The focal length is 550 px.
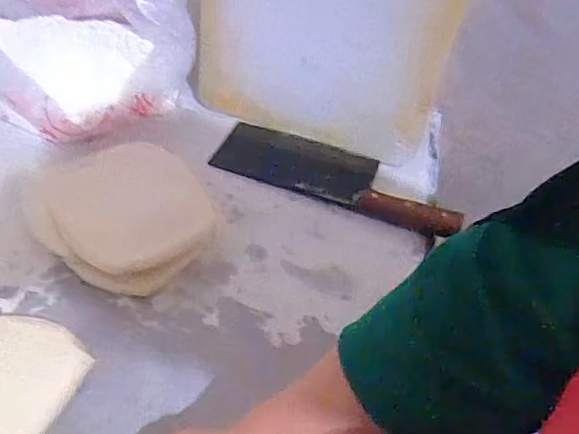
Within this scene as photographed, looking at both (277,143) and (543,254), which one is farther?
(277,143)

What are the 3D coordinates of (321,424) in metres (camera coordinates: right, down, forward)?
(0.020, 0.126, 0.333)

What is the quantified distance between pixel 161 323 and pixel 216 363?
6.6 cm

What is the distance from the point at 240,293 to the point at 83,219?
17.7 cm

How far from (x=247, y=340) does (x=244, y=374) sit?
0.034 m

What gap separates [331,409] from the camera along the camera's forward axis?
33.7 cm

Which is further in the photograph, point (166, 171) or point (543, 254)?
point (166, 171)

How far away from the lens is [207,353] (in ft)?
1.611

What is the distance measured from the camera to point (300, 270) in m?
0.569

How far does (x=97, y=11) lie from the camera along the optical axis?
704 mm

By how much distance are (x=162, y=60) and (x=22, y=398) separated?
1.463 feet

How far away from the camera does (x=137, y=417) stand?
1.466 feet

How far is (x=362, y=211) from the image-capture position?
61.8 cm

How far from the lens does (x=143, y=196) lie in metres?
0.587

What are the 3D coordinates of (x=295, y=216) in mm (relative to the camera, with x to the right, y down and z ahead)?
(7, 0, 613)

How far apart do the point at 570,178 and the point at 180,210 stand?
40.4 centimetres

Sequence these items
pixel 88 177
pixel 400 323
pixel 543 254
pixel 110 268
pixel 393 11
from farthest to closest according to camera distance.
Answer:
pixel 393 11
pixel 88 177
pixel 110 268
pixel 400 323
pixel 543 254

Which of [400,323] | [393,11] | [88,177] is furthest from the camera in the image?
[393,11]

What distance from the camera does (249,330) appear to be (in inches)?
20.13

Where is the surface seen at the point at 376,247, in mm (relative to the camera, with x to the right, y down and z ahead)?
(94, 33, 591)

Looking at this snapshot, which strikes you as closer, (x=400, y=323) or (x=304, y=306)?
(x=400, y=323)

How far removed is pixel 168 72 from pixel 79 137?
148mm

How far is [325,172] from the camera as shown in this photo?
651 mm
